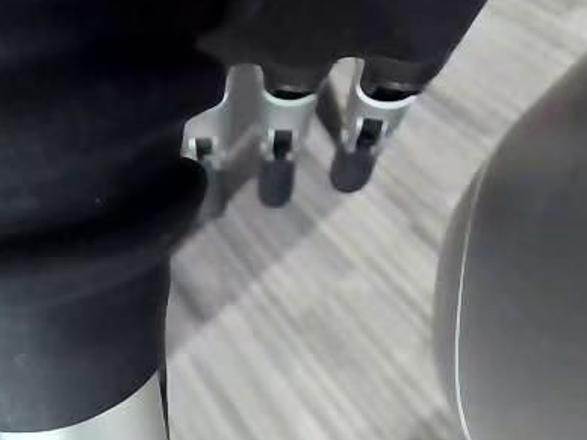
Operator: how far away is the surface at column 403, row 301 from the camera in this shot
Roughly is fine.
Robot: 628 millimeters
Operator: How far away does the surface at column 126, row 300 sit from the point where this was shot? Roughly is fine.
Robot: 61 millimeters
Operator: In this image, which is closer: the surface at column 106, row 142 or the surface at column 562, row 421?
Robot: the surface at column 106, row 142
Operator: Is the surface at column 304, row 380 nearer the camera than the surface at column 559, row 300, or is it the reverse?
Robot: the surface at column 559, row 300
Operator: How far apart are the surface at column 126, row 300 and the surface at column 106, row 142 in real space, point to point? Roughly is fine.
Robot: 23 millimeters
